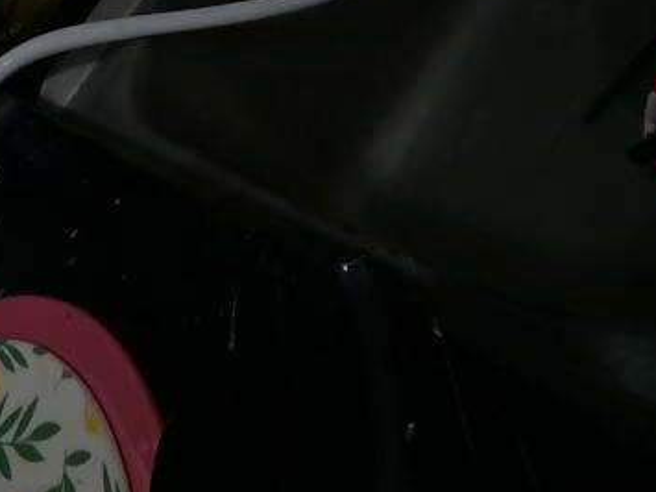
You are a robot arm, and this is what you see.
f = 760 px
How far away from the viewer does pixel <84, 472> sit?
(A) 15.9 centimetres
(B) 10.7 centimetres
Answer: (A) 15.9 centimetres
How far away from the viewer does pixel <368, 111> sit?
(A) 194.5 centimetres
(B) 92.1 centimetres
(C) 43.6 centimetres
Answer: (C) 43.6 centimetres
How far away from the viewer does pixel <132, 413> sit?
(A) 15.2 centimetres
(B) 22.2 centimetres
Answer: (A) 15.2 centimetres
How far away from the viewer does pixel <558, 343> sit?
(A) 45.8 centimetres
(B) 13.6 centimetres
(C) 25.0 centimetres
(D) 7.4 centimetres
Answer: (B) 13.6 centimetres
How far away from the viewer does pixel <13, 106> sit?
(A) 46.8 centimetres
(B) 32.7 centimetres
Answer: (B) 32.7 centimetres
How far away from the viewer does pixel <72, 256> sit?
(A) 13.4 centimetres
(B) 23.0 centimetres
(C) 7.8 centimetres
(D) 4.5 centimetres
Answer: (B) 23.0 centimetres
